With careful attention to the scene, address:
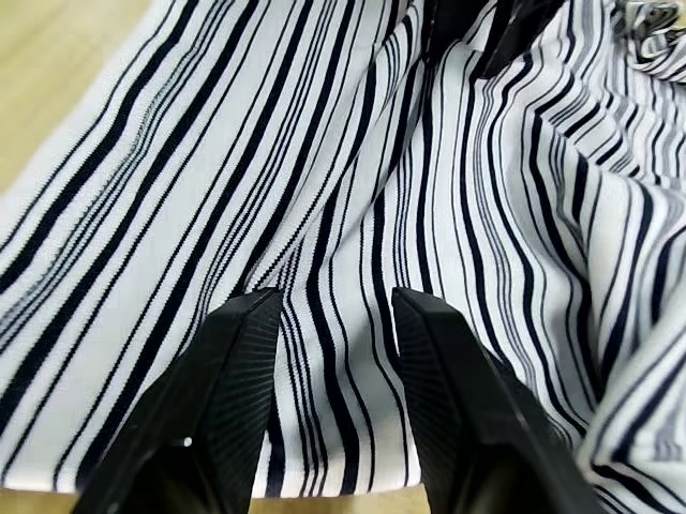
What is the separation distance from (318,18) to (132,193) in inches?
4.66

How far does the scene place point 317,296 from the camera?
11.5 cm

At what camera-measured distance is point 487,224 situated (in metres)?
0.145

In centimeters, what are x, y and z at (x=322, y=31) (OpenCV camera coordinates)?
(-0.9, -11.4, 15.1)

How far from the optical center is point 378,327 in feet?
0.380

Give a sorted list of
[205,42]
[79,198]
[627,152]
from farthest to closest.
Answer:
[627,152] > [205,42] > [79,198]

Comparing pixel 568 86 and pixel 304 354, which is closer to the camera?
pixel 304 354

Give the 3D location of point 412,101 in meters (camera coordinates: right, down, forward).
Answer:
(0.033, -0.082, 0.152)

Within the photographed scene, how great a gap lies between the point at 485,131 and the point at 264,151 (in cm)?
10.8

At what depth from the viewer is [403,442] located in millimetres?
102

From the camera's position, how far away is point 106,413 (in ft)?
0.283

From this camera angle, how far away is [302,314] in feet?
0.368

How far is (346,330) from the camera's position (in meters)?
0.113

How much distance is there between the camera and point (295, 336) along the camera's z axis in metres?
0.109

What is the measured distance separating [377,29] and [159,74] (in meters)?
0.103

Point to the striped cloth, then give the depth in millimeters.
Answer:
(354, 161), 137 millimeters

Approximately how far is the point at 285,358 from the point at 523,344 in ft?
0.309

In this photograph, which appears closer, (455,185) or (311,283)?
(311,283)
